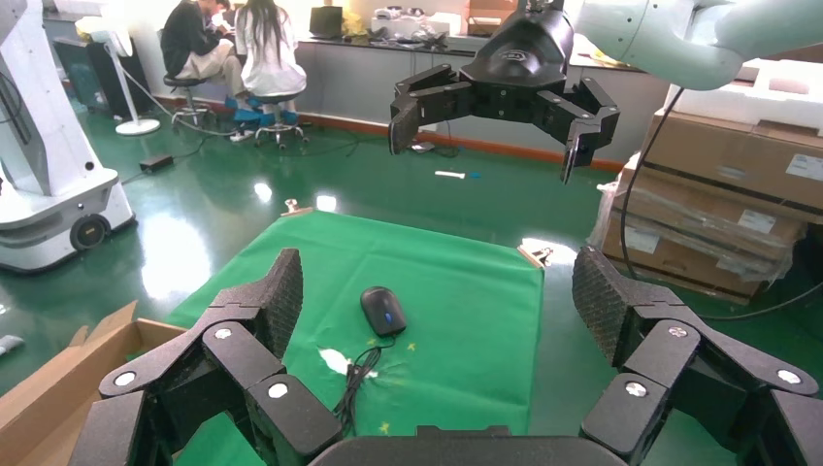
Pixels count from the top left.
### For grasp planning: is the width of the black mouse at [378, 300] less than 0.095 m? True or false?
True

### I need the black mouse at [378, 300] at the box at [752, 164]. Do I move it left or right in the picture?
right

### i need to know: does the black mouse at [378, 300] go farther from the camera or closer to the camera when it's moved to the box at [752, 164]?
farther

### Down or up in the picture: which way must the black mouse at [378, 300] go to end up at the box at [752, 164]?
up

